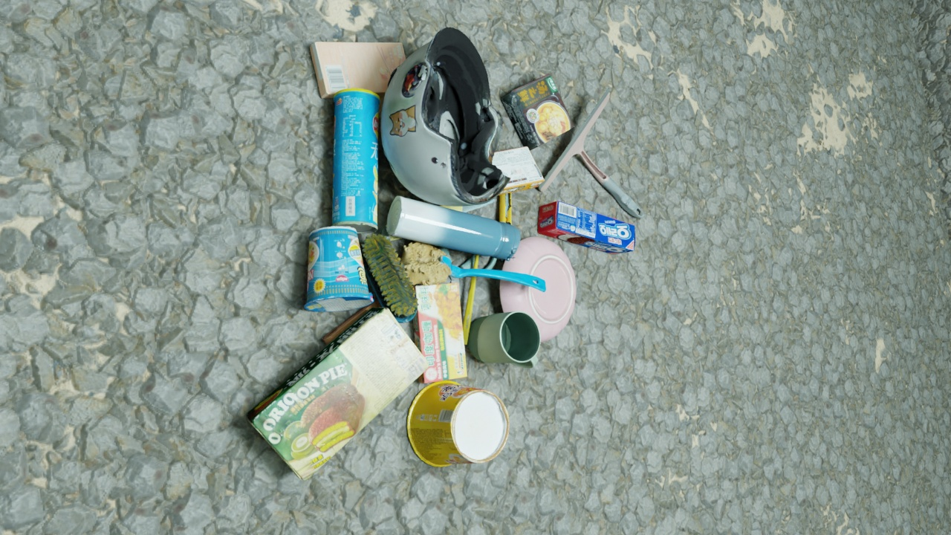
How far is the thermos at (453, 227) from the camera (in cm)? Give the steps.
Edge pixels: (388, 213), (519, 243)
Real size across the line of sight ≈ 21.7 cm
Apparent size = √((519 - 388)² + (243 - 213)²) = 134 px
Focal length ≈ 680 px
Distance from the camera = focal length × real size / apparent size = 680 × 21.7 / 134 = 110.1 cm
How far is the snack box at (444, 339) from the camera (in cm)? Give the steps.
Edge pixels: (434, 284), (444, 380)
Real size across the line of sight ≈ 15.5 cm
Apparent size = √((444 - 434)² + (380 - 284)²) = 97 px
Distance from the camera = focal length × real size / apparent size = 680 × 15.5 / 97 = 108.7 cm
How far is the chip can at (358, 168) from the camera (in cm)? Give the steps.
Edge pixels: (357, 88), (354, 227)
Real size across the line of sight ≈ 21.3 cm
Apparent size = √((357 - 354)² + (227 - 88)²) = 139 px
Distance from the camera = focal length × real size / apparent size = 680 × 21.3 / 139 = 104.2 cm
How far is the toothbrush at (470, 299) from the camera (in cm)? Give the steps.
Edge pixels: (475, 255), (464, 344)
Real size across the line of sight ≈ 15.1 cm
Apparent size = √((475 - 464)² + (344 - 255)²) = 90 px
Distance from the camera = focal length × real size / apparent size = 680 × 15.1 / 90 = 114.1 cm
